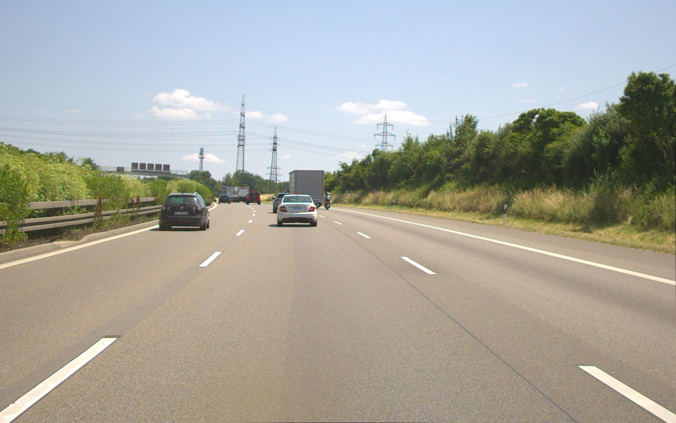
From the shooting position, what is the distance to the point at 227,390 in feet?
30.6

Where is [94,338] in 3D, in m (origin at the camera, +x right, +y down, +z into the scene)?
(-2.48, 1.34, 12.41)

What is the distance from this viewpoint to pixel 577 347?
12.1 m

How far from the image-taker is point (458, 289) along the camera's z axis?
754 inches

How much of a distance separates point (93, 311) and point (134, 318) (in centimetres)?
109

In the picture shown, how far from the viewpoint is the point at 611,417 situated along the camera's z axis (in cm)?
833

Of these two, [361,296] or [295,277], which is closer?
[361,296]

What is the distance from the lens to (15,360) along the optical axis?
1091 centimetres

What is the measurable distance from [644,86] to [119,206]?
75.8 feet

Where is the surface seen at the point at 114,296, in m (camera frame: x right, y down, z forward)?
(-3.17, 1.28, 17.27)

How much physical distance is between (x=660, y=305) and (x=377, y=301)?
3974 millimetres

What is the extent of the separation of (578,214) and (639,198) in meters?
8.58

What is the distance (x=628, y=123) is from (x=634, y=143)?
1.08m

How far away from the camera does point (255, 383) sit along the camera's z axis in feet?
31.7

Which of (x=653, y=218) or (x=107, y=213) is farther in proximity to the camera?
(x=653, y=218)

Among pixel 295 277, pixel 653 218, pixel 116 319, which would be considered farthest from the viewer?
pixel 653 218

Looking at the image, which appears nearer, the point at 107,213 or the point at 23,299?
the point at 23,299

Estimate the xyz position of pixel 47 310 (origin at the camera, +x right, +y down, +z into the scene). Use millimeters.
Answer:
(-3642, 1288, 15237)

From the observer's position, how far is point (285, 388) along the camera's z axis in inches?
370

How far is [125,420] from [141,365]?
2.70 metres

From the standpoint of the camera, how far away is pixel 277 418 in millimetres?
8228

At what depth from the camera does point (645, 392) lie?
930 centimetres

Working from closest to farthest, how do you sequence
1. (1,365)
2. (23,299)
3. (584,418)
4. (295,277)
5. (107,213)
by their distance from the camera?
(584,418)
(1,365)
(23,299)
(295,277)
(107,213)
